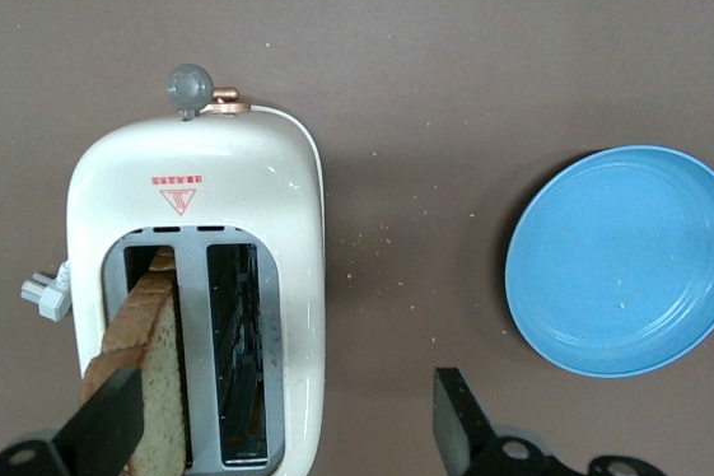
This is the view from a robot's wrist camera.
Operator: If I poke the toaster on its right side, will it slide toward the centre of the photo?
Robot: no
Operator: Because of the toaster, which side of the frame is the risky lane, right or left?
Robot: left
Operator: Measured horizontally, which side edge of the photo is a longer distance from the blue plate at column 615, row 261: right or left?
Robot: left
